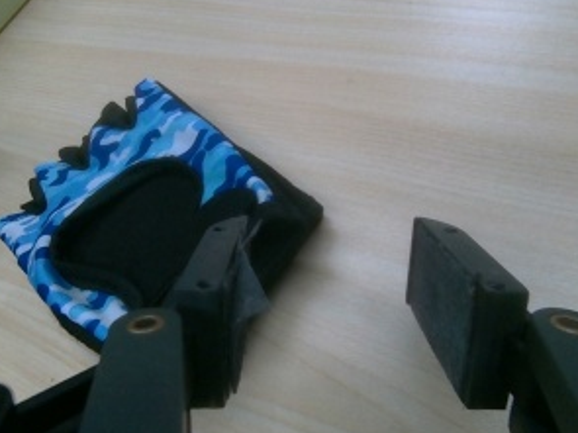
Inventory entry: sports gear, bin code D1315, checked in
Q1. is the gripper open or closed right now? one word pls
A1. Open

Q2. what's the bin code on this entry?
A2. The bin code is D1315.

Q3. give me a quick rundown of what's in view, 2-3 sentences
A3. A fingerless glove in blue camo with black parts is lying on a light wood-grain surface, on the left side. The dark jaws of a gripper come in from the bottom, with nothing held between them. The right side of the surface is clear apart from the gripper.

Q4. which is deeper the spot at pixel (x=445, y=161) or the spot at pixel (x=187, y=302)
Use a full sentence.
A4. Between the spot at pixel (x=445, y=161) and the spot at pixel (x=187, y=302), the object deeper in the scene is the spot at pixel (x=445, y=161).

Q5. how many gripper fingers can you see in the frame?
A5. Two gripper fingers are visible.

